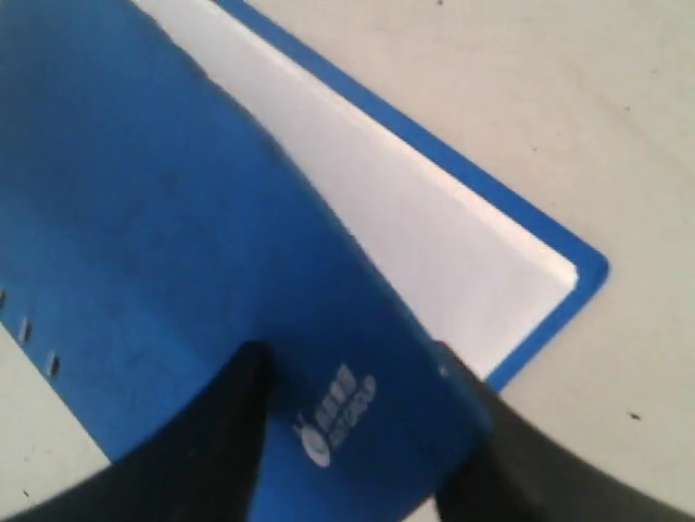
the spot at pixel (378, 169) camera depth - 15.2 cm.
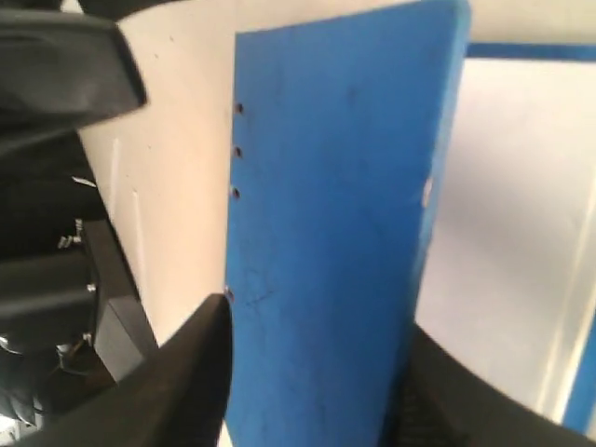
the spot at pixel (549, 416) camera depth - 12.2 cm.
